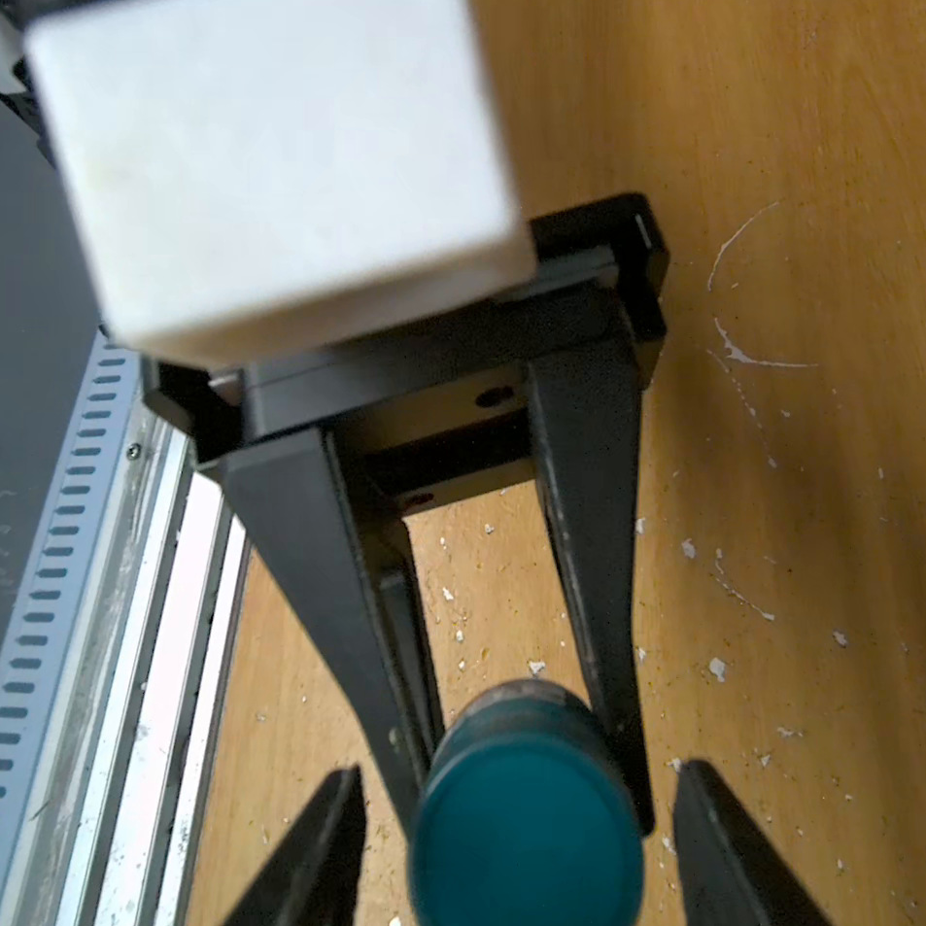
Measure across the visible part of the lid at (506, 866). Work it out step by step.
Real size: about 3.1 cm
Endpoints: (410, 866), (642, 866)
Size in the image = 642 - 410 = 232 px
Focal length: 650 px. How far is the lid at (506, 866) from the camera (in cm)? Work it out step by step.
Distance = focal length * real size / size in the image = 650 * 3.1 / 232 = 8.7 cm
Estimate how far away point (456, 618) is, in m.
0.313
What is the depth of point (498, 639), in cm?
30.5
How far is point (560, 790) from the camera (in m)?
0.087
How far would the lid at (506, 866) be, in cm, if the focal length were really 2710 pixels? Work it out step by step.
Distance = focal length * real size / size in the image = 2710 * 3.1 / 232 = 36.2 cm
